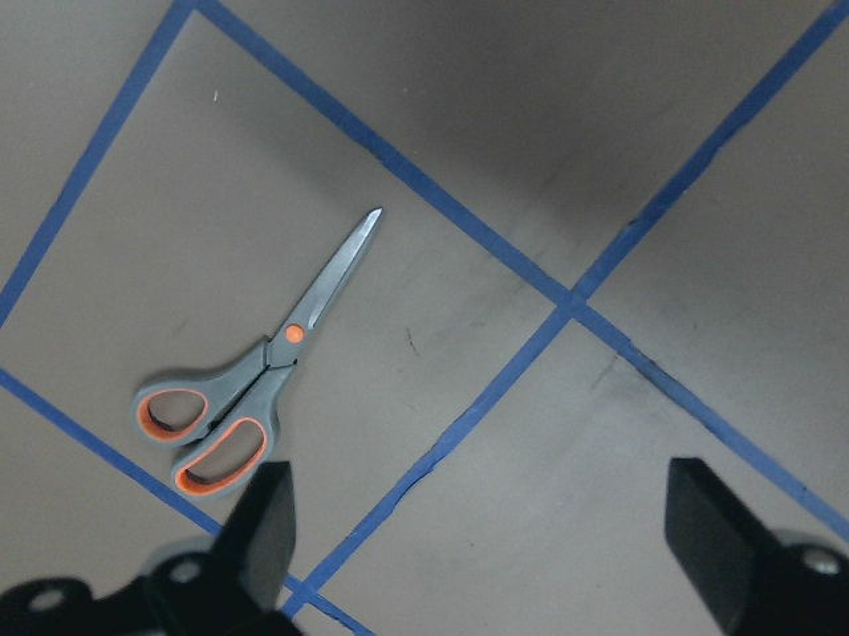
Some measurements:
the depth at the scissors? Reply in plain English.

It's about 33.7 cm away.

can u tell if the scissors is left or right of gripper
Reply in plain English.

Confirmed: left.

